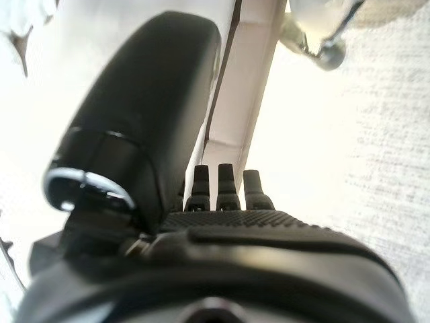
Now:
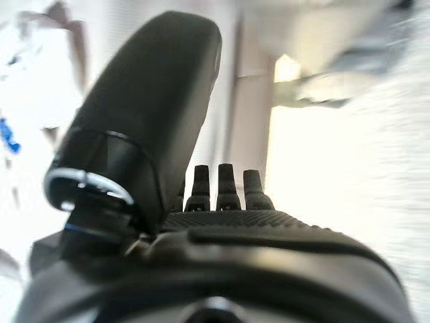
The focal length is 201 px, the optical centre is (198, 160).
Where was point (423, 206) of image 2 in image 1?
[380, 188]
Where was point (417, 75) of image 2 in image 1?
[408, 65]
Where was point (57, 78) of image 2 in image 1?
out of view
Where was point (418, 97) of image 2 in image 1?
[403, 87]
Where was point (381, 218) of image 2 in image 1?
[341, 193]
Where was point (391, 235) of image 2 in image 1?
[345, 209]
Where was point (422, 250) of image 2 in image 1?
[369, 226]
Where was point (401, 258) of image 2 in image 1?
[349, 230]
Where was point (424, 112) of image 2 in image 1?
[404, 101]
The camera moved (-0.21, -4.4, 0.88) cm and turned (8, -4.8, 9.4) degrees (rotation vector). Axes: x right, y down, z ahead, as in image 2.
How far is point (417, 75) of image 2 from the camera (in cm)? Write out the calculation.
Same point in image 1: (408, 65)
Lens distortion: small
With the camera's turn undone = (408, 65) rotated by (-8, 4.8, -9.4) degrees = (413, 56)
Shift in y = 56 - 75 = -19 px
Pixels from centre = 56 - 160 = -104 px
Depth = (focal length * move down - pixels from centre * move ahead) / shift = (201 * (-4.4) - (-104) * 0.88) / (-19) = (-884.4 - (-91.52)) / (-19) = -792.88 / (-19) = 41.7 cm
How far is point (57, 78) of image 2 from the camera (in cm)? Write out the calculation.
Same point in image 1: out of view, so can't triangulate
Depth by eye ~ 31.2 cm
